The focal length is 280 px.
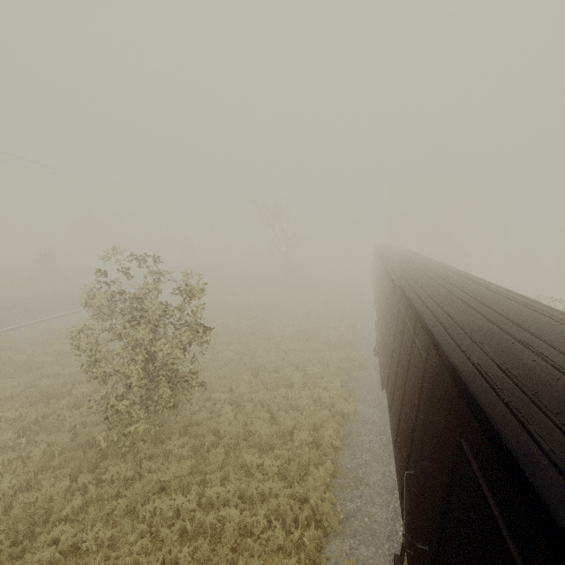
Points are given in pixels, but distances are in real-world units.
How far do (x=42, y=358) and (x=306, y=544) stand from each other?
1325cm

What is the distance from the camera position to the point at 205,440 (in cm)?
884

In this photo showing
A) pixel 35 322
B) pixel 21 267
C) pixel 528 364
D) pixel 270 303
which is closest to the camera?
pixel 528 364

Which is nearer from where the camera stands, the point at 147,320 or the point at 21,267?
the point at 147,320

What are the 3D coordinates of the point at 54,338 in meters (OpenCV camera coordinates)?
(-12.46, 3.06, 15.43)

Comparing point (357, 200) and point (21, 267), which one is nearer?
point (21, 267)

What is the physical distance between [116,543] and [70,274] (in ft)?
103

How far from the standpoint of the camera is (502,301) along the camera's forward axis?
6.19 meters

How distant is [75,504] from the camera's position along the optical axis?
674cm

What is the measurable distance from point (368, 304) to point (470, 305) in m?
20.6

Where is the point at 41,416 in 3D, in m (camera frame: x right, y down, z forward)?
(-8.16, 4.54, 9.59)

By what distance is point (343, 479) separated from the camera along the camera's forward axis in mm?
7660

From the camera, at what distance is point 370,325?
2008 centimetres

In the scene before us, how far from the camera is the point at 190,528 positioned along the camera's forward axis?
6352mm

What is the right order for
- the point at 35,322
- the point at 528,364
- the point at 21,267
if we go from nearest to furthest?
the point at 528,364, the point at 35,322, the point at 21,267

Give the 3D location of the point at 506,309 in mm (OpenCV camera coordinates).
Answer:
(4363, 525, 5508)

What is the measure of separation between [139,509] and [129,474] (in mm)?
1435

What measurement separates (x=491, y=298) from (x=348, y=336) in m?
11.1
